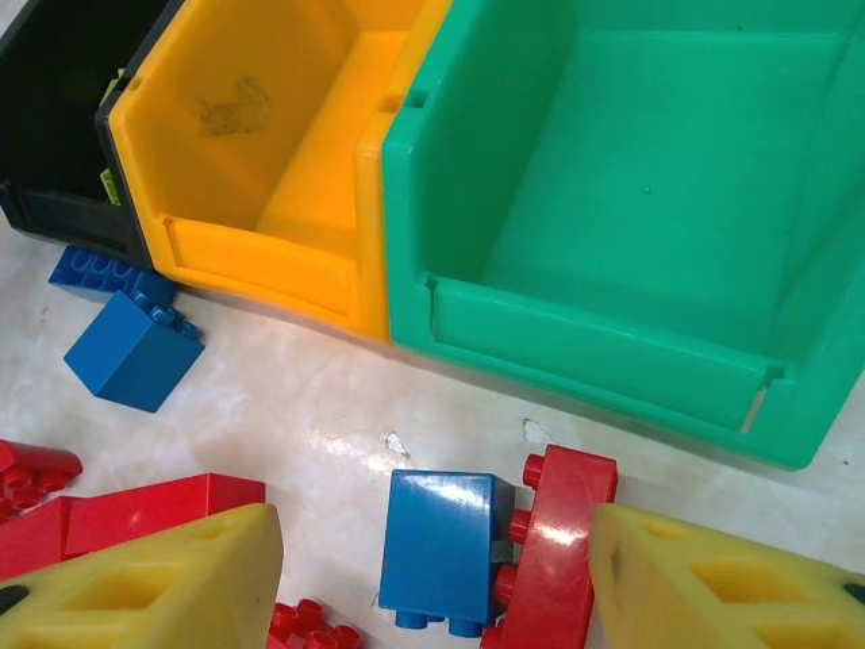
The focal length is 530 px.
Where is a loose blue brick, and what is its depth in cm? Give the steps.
Location: (435, 548)
Edge pixels: (442, 618), (457, 472)
Size in the image = sqrt((457 - 442)^2 + (618 - 472)^2) = 147 px
True size ≈ 3.9 cm
Depth = focal length * true size / size in the image = 530 * 3.9 / 147 = 14.1 cm
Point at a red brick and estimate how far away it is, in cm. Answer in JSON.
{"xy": [552, 540], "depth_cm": 14.0}
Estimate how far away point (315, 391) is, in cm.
21.8
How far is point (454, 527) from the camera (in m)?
0.149
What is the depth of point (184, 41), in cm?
20.4
